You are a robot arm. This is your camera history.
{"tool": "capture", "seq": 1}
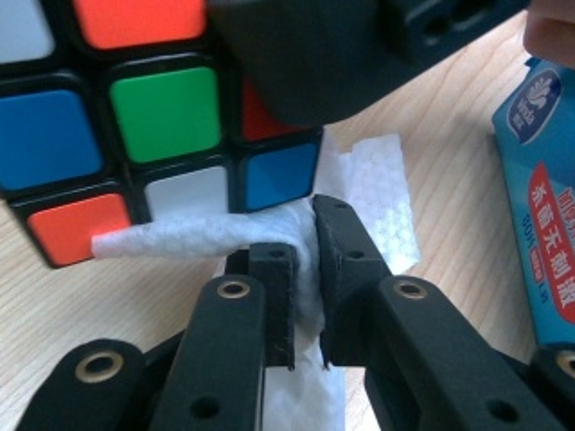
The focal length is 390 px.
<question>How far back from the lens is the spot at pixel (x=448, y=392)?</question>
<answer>Roughly 56 mm</answer>
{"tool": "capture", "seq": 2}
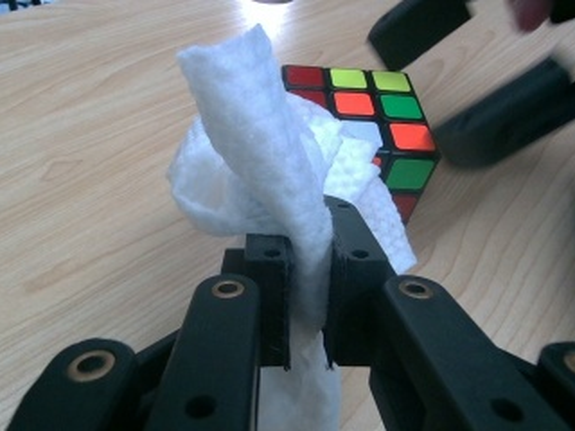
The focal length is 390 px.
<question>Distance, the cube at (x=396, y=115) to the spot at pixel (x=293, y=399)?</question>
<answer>Roughly 105 mm</answer>
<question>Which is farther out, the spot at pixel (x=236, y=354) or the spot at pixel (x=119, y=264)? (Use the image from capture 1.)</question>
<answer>The spot at pixel (x=119, y=264)</answer>
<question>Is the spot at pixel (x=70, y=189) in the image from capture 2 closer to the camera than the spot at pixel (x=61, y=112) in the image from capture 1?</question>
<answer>No</answer>
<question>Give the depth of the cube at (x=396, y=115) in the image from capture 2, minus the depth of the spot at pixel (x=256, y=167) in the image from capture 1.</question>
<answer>83 mm</answer>
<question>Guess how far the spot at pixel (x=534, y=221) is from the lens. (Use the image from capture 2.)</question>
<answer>Roughly 203 mm</answer>
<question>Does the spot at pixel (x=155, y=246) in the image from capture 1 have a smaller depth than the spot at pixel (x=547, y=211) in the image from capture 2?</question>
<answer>Yes</answer>
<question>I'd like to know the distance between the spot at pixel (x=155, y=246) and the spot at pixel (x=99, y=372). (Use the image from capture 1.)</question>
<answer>Roughly 22 mm</answer>
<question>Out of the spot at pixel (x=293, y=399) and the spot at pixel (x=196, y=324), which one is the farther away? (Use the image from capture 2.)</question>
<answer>The spot at pixel (x=293, y=399)</answer>
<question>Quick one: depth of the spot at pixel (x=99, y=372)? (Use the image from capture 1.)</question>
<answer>Roughly 62 mm</answer>
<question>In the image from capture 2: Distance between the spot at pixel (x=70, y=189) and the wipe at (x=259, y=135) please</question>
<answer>Roughly 150 mm</answer>
